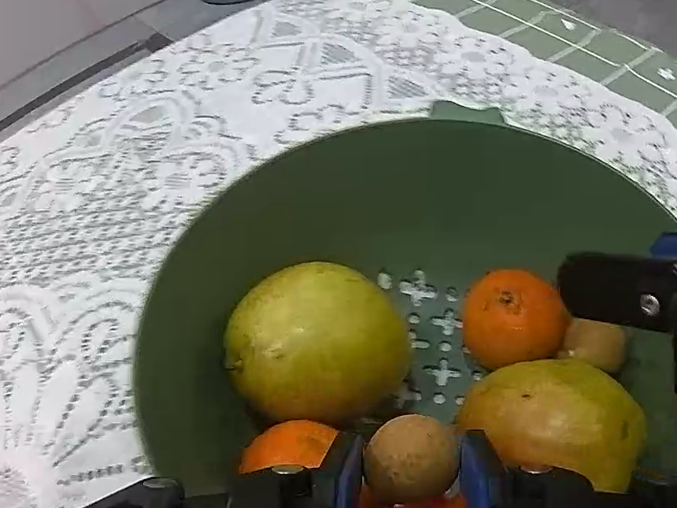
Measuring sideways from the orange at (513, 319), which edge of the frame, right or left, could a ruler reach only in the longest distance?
left
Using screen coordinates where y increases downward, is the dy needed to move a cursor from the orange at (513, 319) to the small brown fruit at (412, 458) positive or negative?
positive
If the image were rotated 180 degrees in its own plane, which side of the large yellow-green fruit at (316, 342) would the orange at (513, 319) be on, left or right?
left
